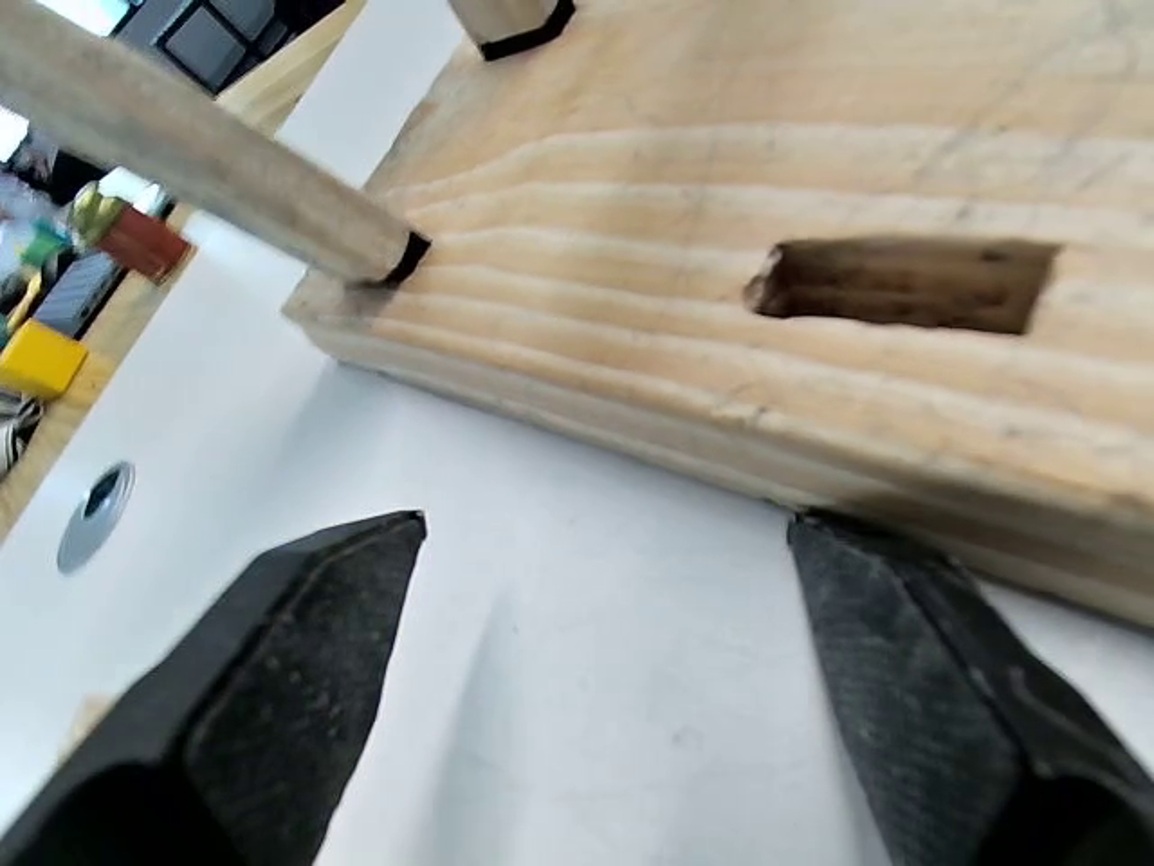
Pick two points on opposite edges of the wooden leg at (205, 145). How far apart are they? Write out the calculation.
Real span ≈ 2.2 cm
Endpoints: (180, 198), (223, 110)
Span in the image = sqrt((223 - 180)^2 + (198 - 110)^2) = 98 px
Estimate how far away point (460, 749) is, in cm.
11.4
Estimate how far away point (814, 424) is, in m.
0.073
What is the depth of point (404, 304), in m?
0.149
